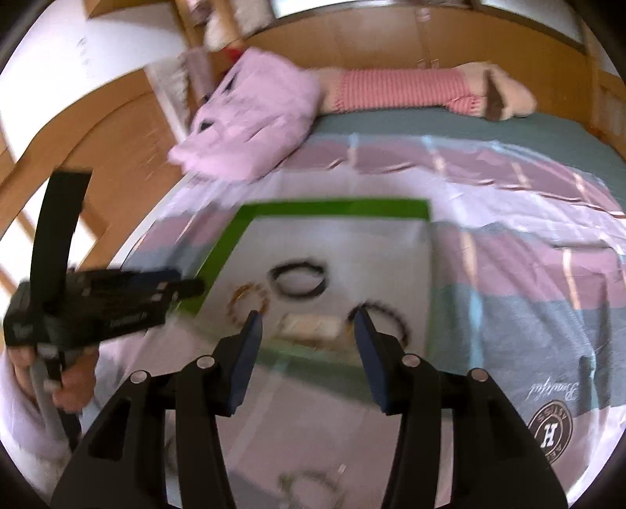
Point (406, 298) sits 26cm from the camera.
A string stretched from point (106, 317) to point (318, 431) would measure 21cm.
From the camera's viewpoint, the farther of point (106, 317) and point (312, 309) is point (312, 309).
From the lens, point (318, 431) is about 19cm away.
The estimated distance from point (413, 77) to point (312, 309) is 91cm.
